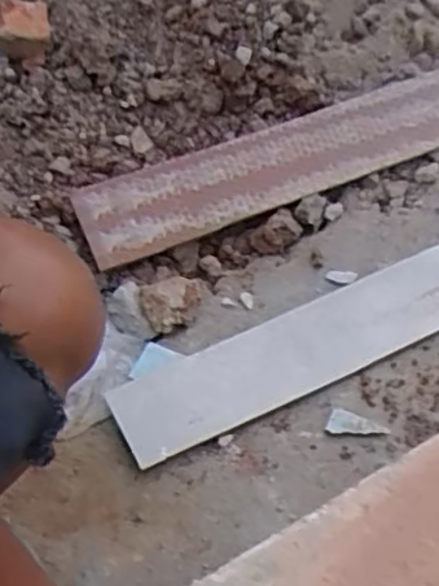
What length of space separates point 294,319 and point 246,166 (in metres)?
0.206

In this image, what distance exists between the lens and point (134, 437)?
0.715 m

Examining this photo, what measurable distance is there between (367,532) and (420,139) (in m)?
0.551

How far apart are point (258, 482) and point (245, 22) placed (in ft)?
1.924

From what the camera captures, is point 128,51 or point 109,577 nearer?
point 109,577

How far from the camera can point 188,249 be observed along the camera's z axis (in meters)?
0.876

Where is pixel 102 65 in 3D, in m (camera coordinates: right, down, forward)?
(-0.140, -0.269, 0.898)

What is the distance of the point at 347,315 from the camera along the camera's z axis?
80.2 centimetres

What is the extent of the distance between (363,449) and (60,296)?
41.9 centimetres

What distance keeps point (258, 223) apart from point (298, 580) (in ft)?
1.483

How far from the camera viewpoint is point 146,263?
2.831ft

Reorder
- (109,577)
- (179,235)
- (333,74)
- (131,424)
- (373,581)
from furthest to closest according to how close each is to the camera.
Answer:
1. (333,74)
2. (179,235)
3. (131,424)
4. (109,577)
5. (373,581)

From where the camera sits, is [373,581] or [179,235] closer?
[373,581]

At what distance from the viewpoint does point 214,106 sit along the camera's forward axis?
0.933m

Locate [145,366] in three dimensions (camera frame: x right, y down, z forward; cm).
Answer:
(-7.9, 7.8, 77.1)

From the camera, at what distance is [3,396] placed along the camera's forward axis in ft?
1.338

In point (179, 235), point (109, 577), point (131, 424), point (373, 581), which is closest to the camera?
point (373, 581)

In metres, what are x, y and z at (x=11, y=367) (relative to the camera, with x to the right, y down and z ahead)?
(-0.117, 0.042, 0.402)

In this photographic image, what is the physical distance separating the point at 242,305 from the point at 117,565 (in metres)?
0.325

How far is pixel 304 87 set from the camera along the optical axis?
96.1 centimetres

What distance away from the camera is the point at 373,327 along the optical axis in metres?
0.792

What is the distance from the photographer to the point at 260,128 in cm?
92.3

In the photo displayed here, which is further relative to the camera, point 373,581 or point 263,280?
point 263,280
